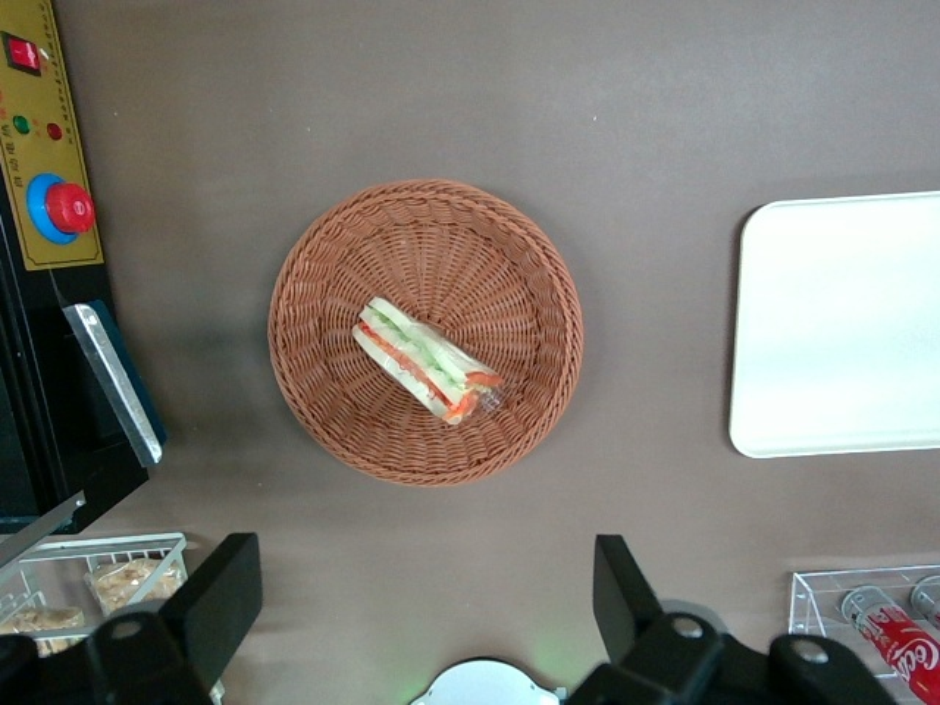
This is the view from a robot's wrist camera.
The forward offset of the basket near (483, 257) from the gripper's fingertips along the approach axis is 402 millimetres.
To face the basket head-on, the arm should shift in its camera frame up.
The approach depth from the fingertips to the sandwich is about 331 millimetres.
Lining my fingers up with the basket takes a sideways move of 24 millimetres right.
The left/right gap between the gripper fingers and the sandwich measures 27 millimetres left.
